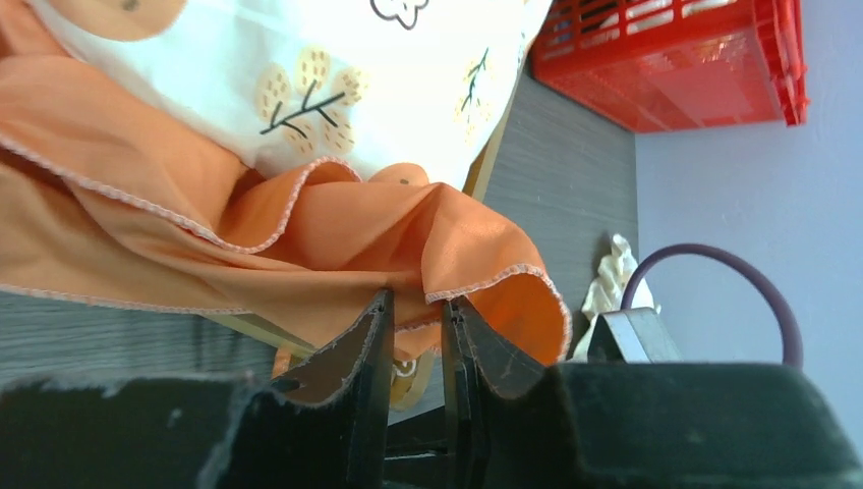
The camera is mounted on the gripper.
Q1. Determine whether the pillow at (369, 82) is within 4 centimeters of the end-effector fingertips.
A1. no

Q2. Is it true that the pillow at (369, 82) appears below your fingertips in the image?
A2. no

